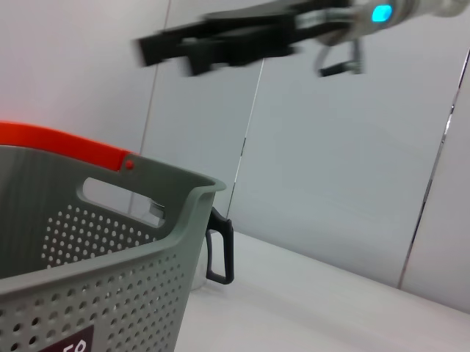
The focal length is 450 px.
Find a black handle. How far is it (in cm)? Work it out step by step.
Position in the image: (219, 224)
Edges: (219, 213), (220, 283)
Apparent size = sqrt((220 - 219)**2 + (283 - 213)**2) = 70 px
Real size ~ 10.2 cm
Depth = focal length * real size / apparent size = 450 * 10.2 / 70 = 65.6 cm
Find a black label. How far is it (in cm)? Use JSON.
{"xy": [85, 340], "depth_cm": 26.2}
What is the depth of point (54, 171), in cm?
48.0
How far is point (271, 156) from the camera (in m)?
0.982
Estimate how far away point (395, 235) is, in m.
0.882
